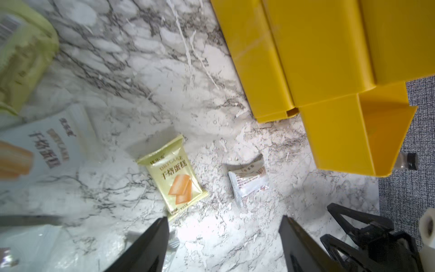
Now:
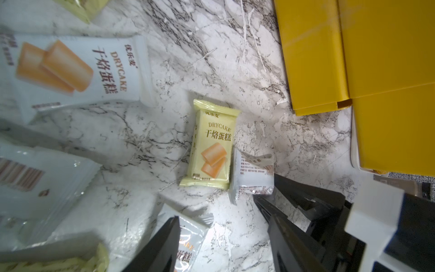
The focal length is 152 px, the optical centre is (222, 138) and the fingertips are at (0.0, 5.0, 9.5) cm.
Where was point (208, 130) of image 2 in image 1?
[163, 173]
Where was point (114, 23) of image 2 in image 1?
[49, 98]
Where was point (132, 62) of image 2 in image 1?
[69, 133]
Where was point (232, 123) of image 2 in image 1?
[180, 150]
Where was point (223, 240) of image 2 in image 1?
[196, 254]
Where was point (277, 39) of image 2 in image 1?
[227, 53]
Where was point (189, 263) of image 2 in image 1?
out of view
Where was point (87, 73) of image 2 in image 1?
[28, 156]
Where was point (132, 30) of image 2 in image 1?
[68, 98]
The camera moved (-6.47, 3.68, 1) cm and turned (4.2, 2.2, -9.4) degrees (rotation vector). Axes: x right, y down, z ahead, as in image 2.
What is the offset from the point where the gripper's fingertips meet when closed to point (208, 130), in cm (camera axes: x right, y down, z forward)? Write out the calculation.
In image 1: (163, 173)
Lens distortion: small
Without the rotation = (163, 173) rotated by (-4.2, -2.2, 9.4) degrees = (149, 175)
Parallax in x = 149 - 208 = -59 px
Pixels from centre = 149 - 222 = -73 px
Depth = (focal length * move right - pixels from centre * move ahead) / parallax = (152 * (-6.47) - (-73) * 1) / (-59) = (-983.44 - (-73)) / (-59) = -910.44 / (-59) = 15.4 cm
Right of the camera = (x - centre x) * depth / focal length = (208 - 222) * 15.4 / 152 = -1.4 cm
Down from the camera = (y - centre y) * depth / focal length = (130 - 138) * 15.4 / 152 = -0.8 cm
Offset = (right, down, depth) - fingertips = (-1.4, -0.8, 15.4) - (0.0, 5.0, 9.5) = (-1.4, -5.8, 5.9) cm
Between the fingers? no
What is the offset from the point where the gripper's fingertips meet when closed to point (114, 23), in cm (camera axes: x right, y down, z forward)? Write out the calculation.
In image 1: (49, 98)
Lens distortion: small
Without the rotation = (49, 98) rotated by (-4.2, -2.2, 9.4) degrees = (48, 80)
Parallax in x = 48 - 114 = -66 px
Pixels from centre = 48 - 222 = -174 px
Depth = (focal length * move right - pixels from centre * move ahead) / parallax = (152 * (-6.47) - (-174) * 1) / (-66) = (-983.44 - (-174)) / (-66) = -809.44 / (-66) = 12.3 cm
Right of the camera ≈ -8.8 cm
Down from the camera ≈ -8.7 cm
Offset = (right, down, depth) - fingertips = (-8.8, -8.7, 12.3) - (0.0, 5.0, 9.5) = (-8.8, -13.7, 2.8) cm
Between the fingers? no
